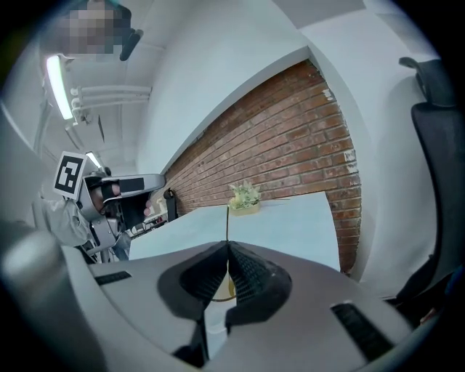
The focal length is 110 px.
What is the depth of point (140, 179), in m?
0.143
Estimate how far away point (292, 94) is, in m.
0.426
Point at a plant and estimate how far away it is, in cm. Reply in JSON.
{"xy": [245, 194], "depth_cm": 60.0}
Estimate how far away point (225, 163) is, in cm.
84.9
